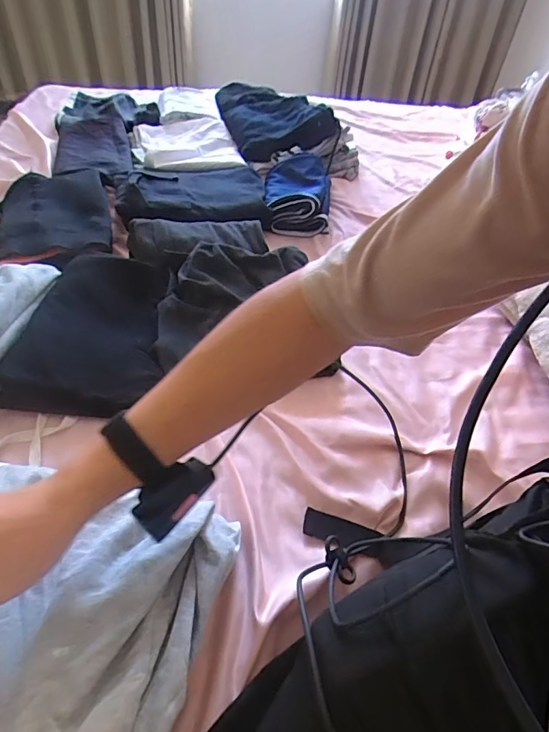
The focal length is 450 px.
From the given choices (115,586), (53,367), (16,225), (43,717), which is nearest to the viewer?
(43,717)

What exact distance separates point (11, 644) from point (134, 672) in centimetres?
10.1

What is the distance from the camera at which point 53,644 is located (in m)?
0.318

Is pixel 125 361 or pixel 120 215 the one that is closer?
pixel 125 361

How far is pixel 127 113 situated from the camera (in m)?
1.345

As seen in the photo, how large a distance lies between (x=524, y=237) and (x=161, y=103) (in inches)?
61.37

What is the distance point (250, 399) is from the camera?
14.31 inches

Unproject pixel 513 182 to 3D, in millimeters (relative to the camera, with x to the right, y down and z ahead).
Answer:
(134, -103, 251)

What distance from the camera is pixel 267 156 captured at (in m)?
1.180

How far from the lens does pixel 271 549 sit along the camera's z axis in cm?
47.4

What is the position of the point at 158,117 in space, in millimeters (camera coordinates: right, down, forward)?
(-352, -751, 1359)

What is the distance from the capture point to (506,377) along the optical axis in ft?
2.266

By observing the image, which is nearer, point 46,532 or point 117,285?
point 46,532

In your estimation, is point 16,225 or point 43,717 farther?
point 16,225

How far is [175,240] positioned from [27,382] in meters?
0.357

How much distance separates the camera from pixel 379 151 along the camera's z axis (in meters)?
1.439

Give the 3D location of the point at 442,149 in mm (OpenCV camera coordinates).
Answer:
(555, -715, 1486)

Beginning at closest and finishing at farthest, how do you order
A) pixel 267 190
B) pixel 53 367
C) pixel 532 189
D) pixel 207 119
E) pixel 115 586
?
pixel 532 189 → pixel 115 586 → pixel 53 367 → pixel 267 190 → pixel 207 119

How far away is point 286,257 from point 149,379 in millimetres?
343

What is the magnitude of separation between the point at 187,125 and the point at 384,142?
654 millimetres

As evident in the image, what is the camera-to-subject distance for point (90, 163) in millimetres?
1060

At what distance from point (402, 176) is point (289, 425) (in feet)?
3.260

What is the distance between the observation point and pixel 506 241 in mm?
269
